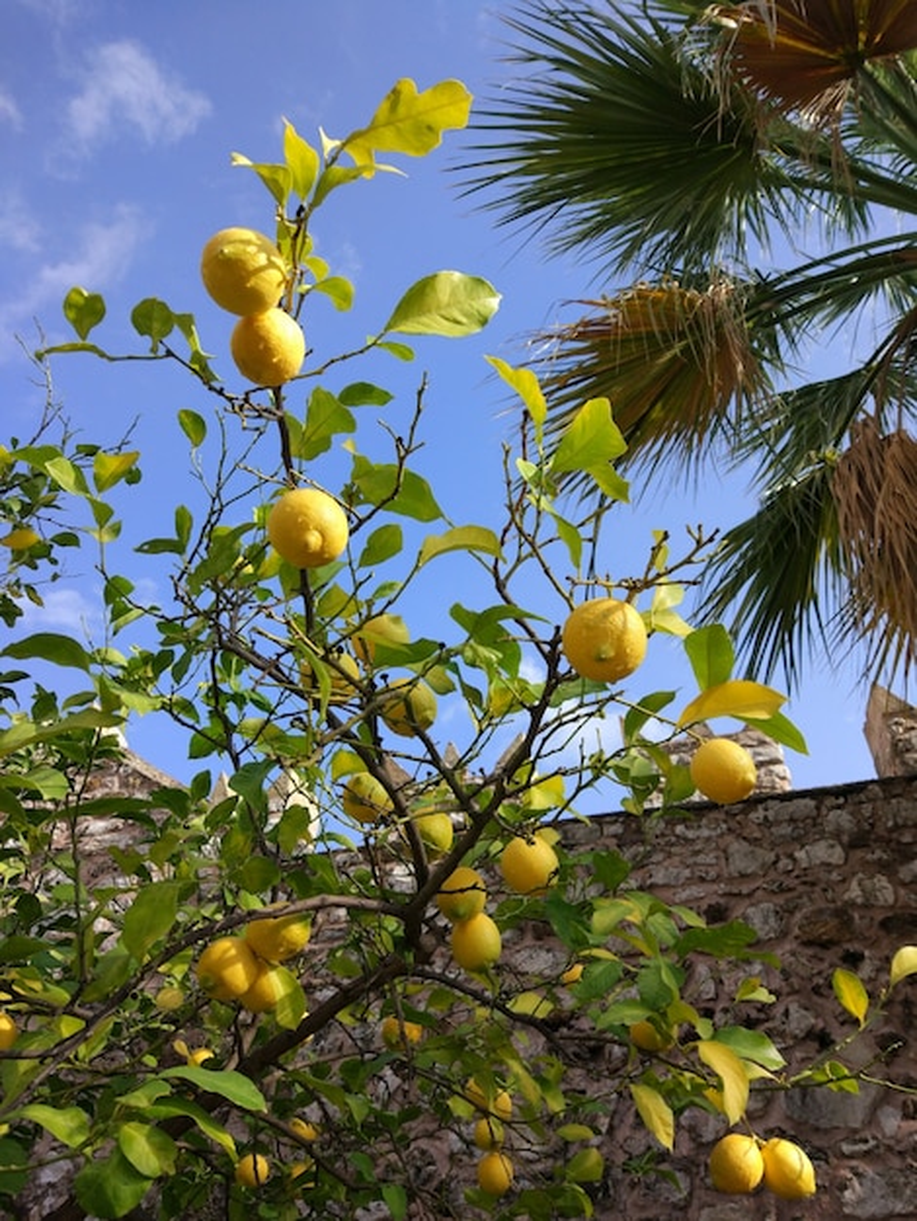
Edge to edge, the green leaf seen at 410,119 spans 5.4 cm.
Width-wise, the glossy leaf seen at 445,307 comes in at 5.1 cm.
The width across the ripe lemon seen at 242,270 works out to 5.9 cm.
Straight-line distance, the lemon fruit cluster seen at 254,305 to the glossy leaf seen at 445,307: 14.9 cm.
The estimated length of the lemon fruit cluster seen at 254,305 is 12.0 cm.
